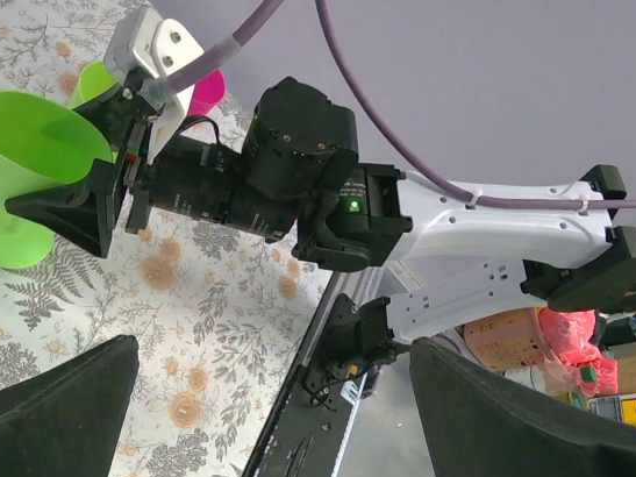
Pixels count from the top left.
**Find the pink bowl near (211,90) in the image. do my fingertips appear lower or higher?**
lower

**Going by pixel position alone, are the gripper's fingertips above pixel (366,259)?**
no

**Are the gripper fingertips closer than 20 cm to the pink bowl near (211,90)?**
no

